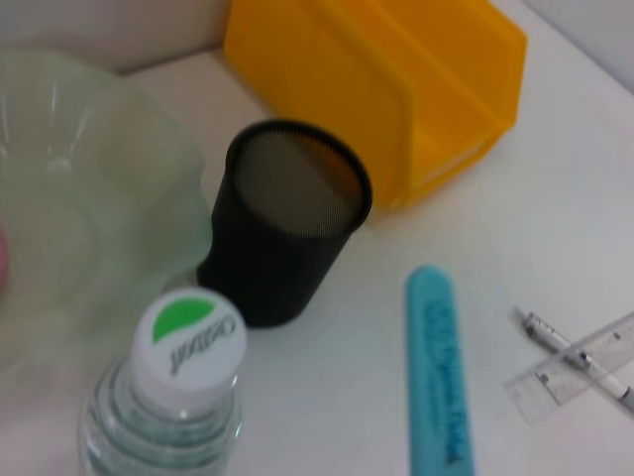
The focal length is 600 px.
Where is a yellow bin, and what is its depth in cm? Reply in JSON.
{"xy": [349, 64], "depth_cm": 40.6}
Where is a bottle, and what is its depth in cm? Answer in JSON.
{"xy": [161, 412], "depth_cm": 17.9}
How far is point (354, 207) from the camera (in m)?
0.339
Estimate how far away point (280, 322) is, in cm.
38.5
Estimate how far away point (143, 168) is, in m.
0.391
